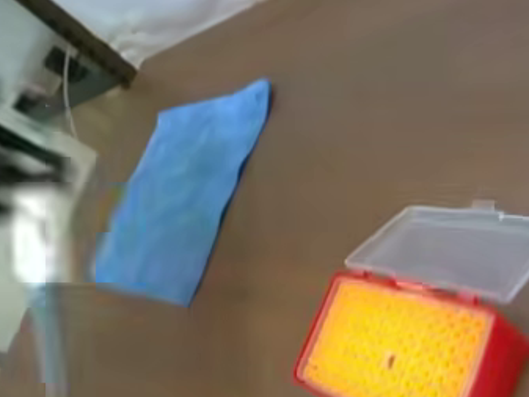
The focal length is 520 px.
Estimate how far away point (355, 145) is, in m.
0.49
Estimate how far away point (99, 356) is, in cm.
69.3
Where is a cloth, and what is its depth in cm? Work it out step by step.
Position in the image: (186, 187)
Edge pixels: (136, 291), (215, 97)
Size in the image = sqrt((215 - 136)**2 + (291 - 97)**2) = 209 px
Real size ~ 29.9 cm
Distance = focal length * real size / size in the image = 520 * 29.9 / 209 = 74.4 cm
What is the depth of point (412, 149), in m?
0.44
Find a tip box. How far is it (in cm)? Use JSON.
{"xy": [412, 350], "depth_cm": 30.3}
